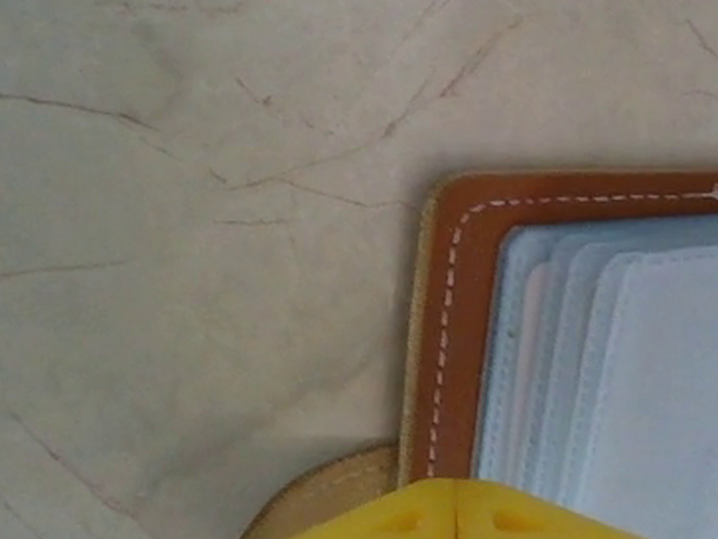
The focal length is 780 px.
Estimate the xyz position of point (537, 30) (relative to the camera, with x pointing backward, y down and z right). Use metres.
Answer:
(-0.093, -0.030, 0.022)

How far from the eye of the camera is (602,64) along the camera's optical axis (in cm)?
9.7

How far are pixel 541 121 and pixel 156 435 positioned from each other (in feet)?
0.208

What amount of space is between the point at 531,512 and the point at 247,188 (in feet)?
0.156

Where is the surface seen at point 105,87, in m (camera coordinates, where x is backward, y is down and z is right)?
(-0.083, -0.019, -0.026)

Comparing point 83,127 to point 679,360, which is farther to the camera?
point 679,360

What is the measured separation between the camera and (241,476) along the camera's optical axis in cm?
10.8

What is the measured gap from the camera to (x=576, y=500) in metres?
0.114

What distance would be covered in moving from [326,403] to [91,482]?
3.0 cm

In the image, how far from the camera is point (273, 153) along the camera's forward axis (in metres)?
0.091

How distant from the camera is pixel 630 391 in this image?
10.8 centimetres

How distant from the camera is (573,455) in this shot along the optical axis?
0.111 m

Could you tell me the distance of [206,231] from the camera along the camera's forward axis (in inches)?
3.64

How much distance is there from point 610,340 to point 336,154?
0.045 metres

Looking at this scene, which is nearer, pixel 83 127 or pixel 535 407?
pixel 83 127

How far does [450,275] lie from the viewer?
3.91 inches

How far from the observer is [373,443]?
0.112 meters

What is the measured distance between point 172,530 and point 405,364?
38 millimetres

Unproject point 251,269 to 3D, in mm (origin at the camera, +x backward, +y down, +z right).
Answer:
(-96, 0, -13)
